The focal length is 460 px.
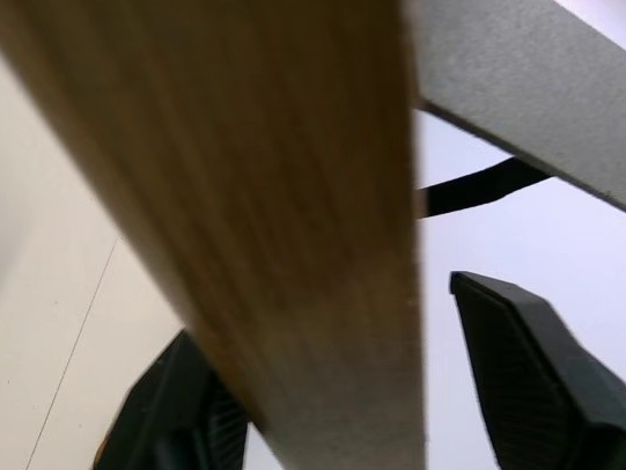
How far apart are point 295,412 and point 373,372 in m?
0.014

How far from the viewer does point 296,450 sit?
71 millimetres

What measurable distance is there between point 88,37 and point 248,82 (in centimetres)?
1.9

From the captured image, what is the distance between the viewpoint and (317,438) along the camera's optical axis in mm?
69

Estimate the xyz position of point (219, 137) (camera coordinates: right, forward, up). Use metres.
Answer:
(-0.008, 0.040, 0.008)

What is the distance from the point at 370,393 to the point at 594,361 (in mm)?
33

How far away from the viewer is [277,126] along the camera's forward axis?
0.040 meters

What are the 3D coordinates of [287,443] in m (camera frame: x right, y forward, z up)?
(-0.004, 0.070, -0.032)

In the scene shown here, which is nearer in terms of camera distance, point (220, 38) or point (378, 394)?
point (220, 38)

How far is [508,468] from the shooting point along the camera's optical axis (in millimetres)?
78

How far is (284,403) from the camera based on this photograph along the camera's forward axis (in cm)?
6.3

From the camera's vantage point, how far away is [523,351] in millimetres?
69

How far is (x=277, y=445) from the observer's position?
7.1 centimetres

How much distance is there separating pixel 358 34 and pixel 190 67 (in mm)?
14

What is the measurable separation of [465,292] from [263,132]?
0.209ft

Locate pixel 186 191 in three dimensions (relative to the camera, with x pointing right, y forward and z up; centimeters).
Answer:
(-1.2, 4.3, 0.4)

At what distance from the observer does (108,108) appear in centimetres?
4.6

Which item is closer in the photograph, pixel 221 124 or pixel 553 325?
pixel 221 124

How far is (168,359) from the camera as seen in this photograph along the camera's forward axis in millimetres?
68

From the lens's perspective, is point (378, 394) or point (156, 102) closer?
point (156, 102)

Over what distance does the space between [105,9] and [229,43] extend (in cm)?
1.5
